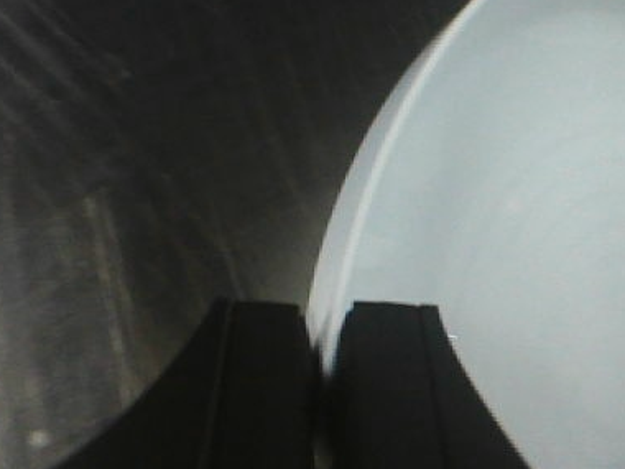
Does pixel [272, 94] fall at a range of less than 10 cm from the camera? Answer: no
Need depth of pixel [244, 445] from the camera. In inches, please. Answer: 3.2
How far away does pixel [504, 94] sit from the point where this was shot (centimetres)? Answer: 14.8
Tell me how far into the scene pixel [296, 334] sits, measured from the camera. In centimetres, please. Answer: 10.2
